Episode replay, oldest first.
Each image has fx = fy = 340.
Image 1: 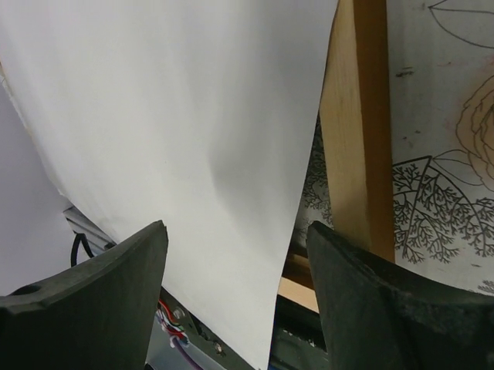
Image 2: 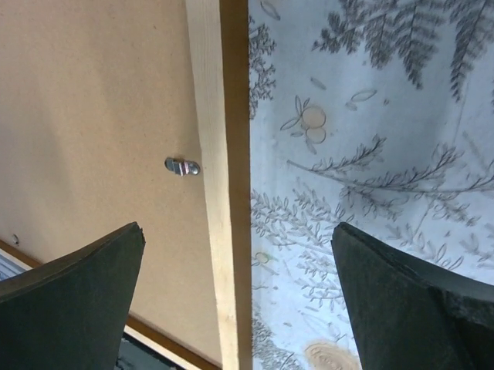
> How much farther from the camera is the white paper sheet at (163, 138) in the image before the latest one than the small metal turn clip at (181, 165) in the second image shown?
4.8 centimetres
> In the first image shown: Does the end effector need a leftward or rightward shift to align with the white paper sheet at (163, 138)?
left
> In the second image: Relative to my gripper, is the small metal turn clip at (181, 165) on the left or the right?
left
